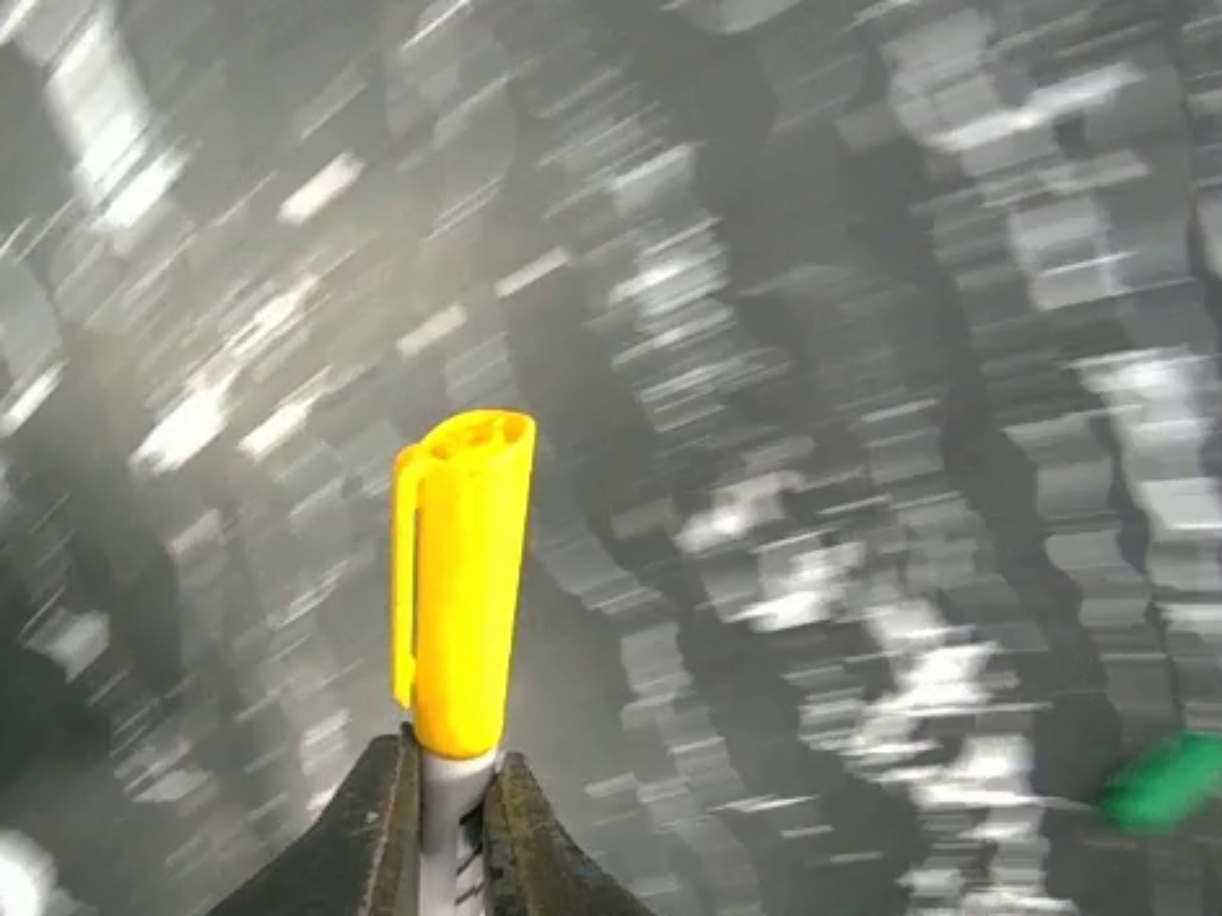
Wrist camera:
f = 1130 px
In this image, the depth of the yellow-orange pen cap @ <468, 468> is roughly 0.114 meters.
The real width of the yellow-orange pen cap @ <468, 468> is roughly 0.014 meters.
